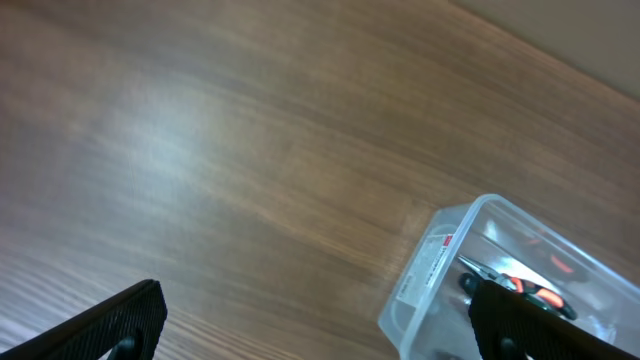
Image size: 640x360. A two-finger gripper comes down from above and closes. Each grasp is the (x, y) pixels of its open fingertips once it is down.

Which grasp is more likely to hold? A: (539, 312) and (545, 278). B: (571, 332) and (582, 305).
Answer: A

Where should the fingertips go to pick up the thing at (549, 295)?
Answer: [[538, 310], [548, 281]]

